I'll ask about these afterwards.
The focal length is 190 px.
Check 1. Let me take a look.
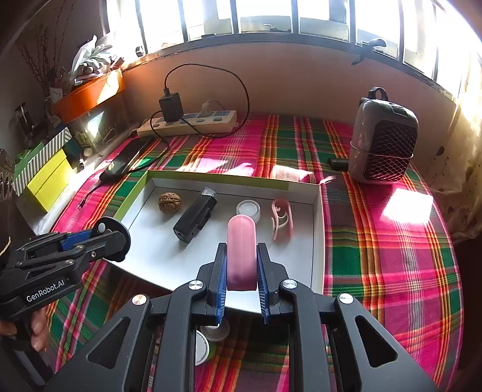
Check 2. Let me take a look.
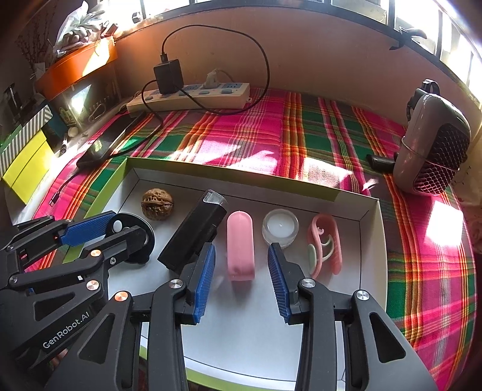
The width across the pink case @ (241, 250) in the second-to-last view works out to 1.7 cm.
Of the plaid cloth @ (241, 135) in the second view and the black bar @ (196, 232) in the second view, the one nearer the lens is the black bar.
